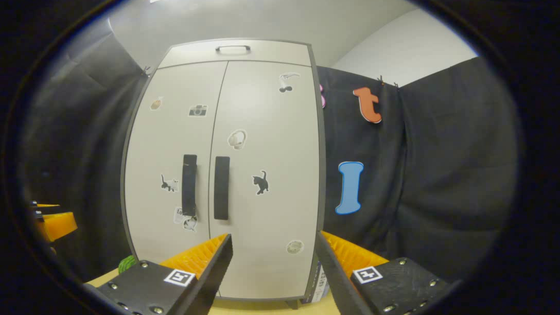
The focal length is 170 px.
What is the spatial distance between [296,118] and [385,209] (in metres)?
0.856

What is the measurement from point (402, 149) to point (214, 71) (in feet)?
3.518

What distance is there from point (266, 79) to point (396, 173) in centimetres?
91.0

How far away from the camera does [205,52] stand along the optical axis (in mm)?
405

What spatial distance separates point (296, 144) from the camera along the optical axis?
1.280 feet

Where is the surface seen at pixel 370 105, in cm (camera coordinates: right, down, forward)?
(56.4, -37.0, 87.0)

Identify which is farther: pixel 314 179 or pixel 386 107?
pixel 386 107

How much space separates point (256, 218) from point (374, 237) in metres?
0.914

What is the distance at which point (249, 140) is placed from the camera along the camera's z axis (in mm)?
373

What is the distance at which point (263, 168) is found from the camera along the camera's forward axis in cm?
36.8

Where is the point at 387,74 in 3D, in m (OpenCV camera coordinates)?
(0.990, -0.875, 1.096)

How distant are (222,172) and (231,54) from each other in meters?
0.429

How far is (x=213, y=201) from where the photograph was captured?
1.104ft

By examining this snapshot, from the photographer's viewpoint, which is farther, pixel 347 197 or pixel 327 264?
pixel 347 197

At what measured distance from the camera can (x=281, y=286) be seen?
1.046ft

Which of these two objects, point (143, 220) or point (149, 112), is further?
point (149, 112)

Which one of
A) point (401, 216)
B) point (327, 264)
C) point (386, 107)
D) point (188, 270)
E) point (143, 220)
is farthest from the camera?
point (386, 107)

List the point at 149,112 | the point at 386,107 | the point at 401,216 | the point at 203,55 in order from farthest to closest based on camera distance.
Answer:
the point at 386,107
the point at 401,216
the point at 203,55
the point at 149,112

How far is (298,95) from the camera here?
1.368 feet

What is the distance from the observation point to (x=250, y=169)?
36.3cm

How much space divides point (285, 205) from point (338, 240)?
0.248m

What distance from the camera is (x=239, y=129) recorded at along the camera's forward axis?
37.4cm

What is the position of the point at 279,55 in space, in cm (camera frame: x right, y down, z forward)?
(0.3, -38.2, 44.9)
